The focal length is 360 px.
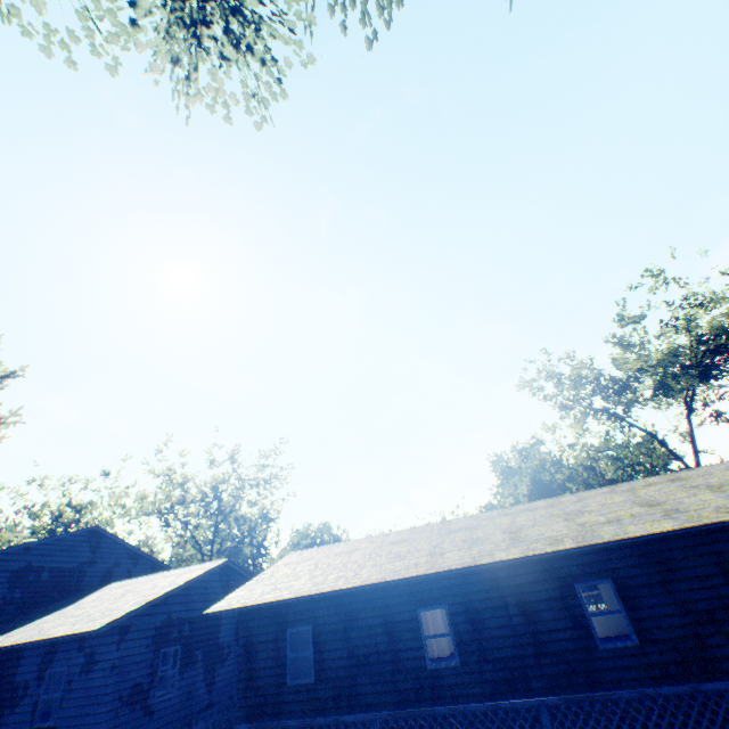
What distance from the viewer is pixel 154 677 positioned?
13.8m

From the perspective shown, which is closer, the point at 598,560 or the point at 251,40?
the point at 598,560

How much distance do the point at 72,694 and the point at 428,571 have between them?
1310 cm

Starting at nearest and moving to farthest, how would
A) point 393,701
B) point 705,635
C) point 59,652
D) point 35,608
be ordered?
point 705,635 < point 393,701 < point 59,652 < point 35,608

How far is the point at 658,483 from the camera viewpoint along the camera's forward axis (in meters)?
14.5

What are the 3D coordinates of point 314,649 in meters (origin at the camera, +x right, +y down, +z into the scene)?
(-1.74, 10.01, 12.79)

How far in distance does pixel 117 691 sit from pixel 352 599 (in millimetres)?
8507

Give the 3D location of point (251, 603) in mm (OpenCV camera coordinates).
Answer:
(-4071, 8572, 13094)

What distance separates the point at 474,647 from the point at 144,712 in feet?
39.5

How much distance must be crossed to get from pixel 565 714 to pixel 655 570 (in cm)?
597

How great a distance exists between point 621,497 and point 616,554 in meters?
3.71

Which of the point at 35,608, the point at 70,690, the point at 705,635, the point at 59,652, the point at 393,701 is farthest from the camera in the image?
the point at 35,608

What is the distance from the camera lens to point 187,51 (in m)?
13.1

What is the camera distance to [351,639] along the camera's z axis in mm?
12539

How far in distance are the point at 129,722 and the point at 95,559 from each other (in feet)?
42.6

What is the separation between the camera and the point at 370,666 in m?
12.0

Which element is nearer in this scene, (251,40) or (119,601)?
(251,40)

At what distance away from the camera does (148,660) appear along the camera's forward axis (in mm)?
13766

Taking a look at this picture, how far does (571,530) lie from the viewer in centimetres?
1184

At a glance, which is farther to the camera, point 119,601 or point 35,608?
point 35,608

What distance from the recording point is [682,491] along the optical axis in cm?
1274

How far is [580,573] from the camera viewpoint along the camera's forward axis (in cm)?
1118

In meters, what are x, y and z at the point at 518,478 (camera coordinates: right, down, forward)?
(31.04, 23.02, 73.31)
